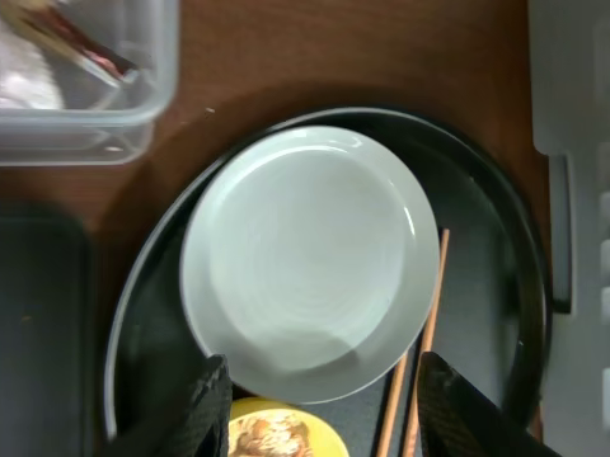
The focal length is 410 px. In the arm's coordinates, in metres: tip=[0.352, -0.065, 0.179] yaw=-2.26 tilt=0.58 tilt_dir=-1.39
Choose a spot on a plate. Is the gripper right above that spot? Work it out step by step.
Plate: pixel (310, 260)
Where the gripper would land: (214, 275)
Gap right in the picture ≈ 0.068 m
Gap up in the picture ≈ 0.007 m
Picture right, in the arm's axes = (cos(yaw), sin(yaw)) = (cos(-2.26), sin(-2.26)) = (-0.636, -0.772)
Picture up, in the arm's axes = (-sin(yaw), cos(yaw)) = (0.772, -0.636)
Move = gap right × picture right + gap up × picture up = 0.068 × (-0.636, -0.772) + 0.007 × (0.772, -0.636) = (-0.038, -0.057) m
New position = tip + move = (0.352, -0.065) + (-0.038, -0.057) = (0.314, -0.122) m
Length of the move = √((-0.038)² + (-0.057)²) = 0.069 m
Lined up (within 0.02 m)? 0.069 ≥ 0.02, so no
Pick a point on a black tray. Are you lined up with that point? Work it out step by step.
Black tray: pixel (492, 337)
Where the gripper would land: (214, 275)
Gap right in the picture ≈ 0.246 m
Gap up in the picture ≈ -0.069 m
Picture right, in the arm's axes = (cos(yaw), sin(yaw)) = (cos(-2.26), sin(-2.26)) = (-0.636, -0.772)
Picture up, in the arm's axes = (-sin(yaw), cos(yaw)) = (0.772, -0.636)
Move = gap right × picture right + gap up × picture up = 0.246 × (-0.636, -0.772) + (-0.069) × (0.772, -0.636) = (-0.210, -0.146) m
New position = tip + move = (0.352, -0.065) + (-0.210, -0.146) = (0.142, -0.211) m
Length of the move = √((-0.210)² + (-0.146)²) = 0.256 m
Lined up (within 0.02 m)? 0.256 ≥ 0.02, so no
